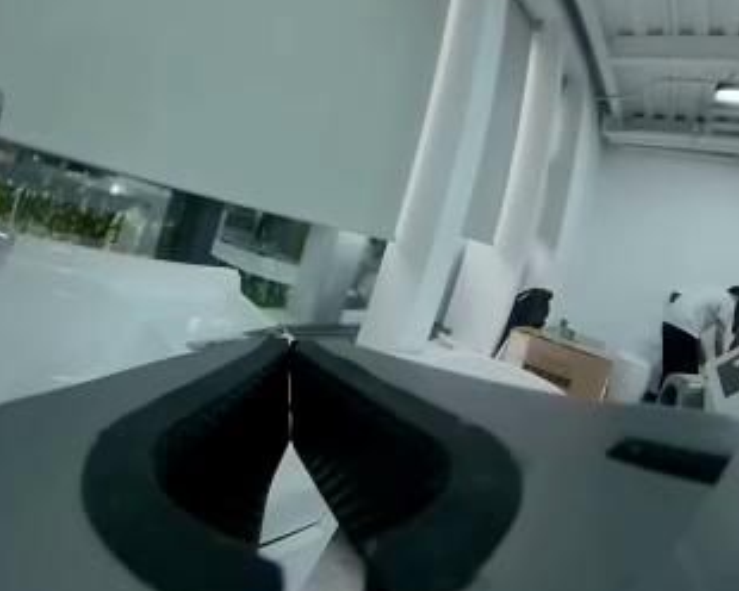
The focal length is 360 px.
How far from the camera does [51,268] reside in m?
0.436

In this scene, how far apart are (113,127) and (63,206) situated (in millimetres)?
347

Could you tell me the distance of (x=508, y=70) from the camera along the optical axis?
1756mm

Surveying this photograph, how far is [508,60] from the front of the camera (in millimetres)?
1724

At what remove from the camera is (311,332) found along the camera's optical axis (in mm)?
1634

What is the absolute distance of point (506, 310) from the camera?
7.287 ft

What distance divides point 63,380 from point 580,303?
4044 mm

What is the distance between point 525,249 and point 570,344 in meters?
0.590

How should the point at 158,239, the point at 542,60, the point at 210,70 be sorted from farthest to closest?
the point at 542,60 → the point at 158,239 → the point at 210,70

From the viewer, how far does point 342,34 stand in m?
0.868

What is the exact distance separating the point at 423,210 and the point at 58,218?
121.6 cm

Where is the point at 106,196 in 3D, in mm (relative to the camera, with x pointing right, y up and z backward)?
(-703, 223, -781)

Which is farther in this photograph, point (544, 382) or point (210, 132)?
point (544, 382)

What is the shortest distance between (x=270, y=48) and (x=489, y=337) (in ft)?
6.591

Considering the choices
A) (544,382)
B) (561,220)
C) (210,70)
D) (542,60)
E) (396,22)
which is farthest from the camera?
(561,220)

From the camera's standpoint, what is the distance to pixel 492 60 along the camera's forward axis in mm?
1276

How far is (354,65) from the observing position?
3.106ft

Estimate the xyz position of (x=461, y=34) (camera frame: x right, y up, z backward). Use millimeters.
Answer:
(430, 1004, -1211)

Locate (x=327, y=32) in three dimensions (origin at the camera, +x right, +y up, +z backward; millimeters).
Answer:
(-89, 732, -828)

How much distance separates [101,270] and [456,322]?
6.962ft

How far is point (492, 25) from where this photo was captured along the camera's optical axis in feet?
3.944

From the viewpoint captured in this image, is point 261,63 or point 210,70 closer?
point 210,70

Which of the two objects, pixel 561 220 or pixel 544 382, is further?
pixel 561 220
